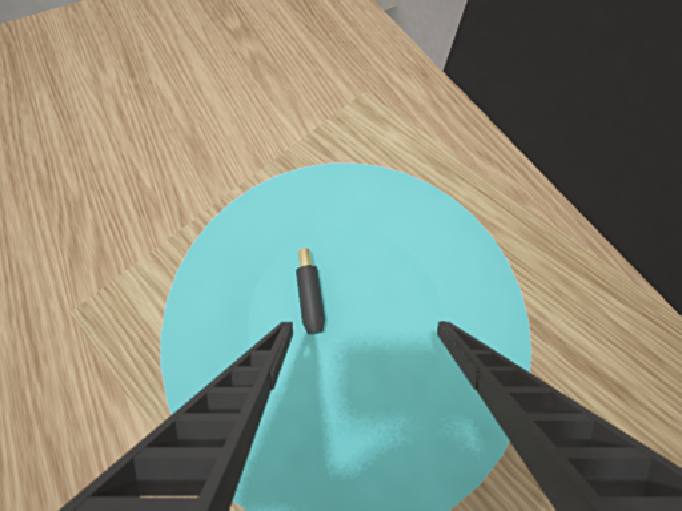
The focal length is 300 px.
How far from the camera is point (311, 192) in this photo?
0.213 metres

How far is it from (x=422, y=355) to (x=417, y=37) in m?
1.865

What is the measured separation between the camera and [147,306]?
0.637 ft

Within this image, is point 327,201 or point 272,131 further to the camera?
point 272,131

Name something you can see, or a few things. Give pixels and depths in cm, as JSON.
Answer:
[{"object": "plate", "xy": [374, 350], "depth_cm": 18.2}, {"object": "plug", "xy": [309, 293], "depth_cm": 18.0}]

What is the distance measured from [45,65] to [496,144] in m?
0.400

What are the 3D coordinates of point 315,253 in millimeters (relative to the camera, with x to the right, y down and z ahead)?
(-18, -1, 205)

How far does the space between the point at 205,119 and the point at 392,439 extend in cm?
26.9

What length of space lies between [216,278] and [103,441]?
105mm

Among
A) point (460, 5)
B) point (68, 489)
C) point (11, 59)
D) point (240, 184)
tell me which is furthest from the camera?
point (460, 5)

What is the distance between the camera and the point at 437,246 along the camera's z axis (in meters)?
0.202

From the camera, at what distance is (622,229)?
1.685 feet

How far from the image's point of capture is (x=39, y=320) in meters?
0.191

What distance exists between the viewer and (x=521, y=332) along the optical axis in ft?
0.575

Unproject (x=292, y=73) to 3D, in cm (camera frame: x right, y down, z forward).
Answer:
(-4.4, -16.4, 27.4)

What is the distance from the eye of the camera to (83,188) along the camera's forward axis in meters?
0.227

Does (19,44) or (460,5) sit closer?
(19,44)

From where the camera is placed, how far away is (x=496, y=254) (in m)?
0.193
